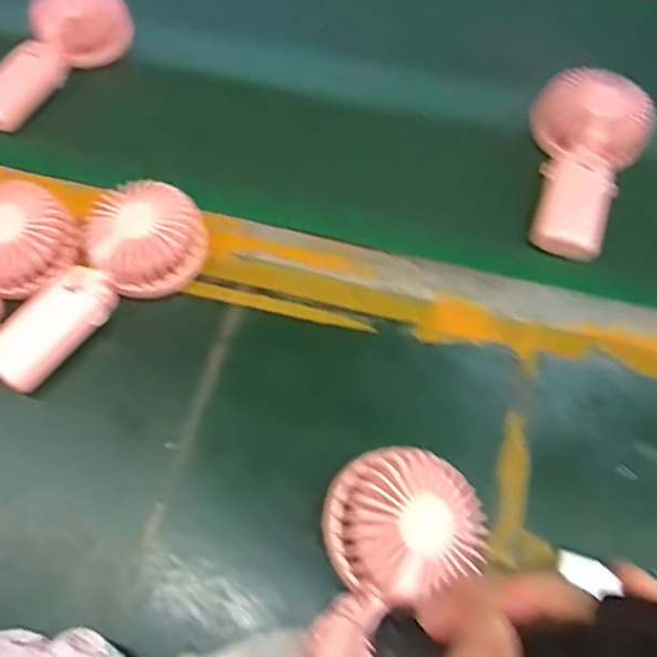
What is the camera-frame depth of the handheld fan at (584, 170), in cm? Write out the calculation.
Edge pixels: (613, 72), (536, 247)
Real size across the line of sight ≈ 15.9 cm
Apparent size = √((613 − 536)² + (247 − 72)²) = 191 px
Focal length ≈ 630 px
Distance = focal length × real size ÷ apparent size = 630 × 15.9 ÷ 191 = 52.4 cm
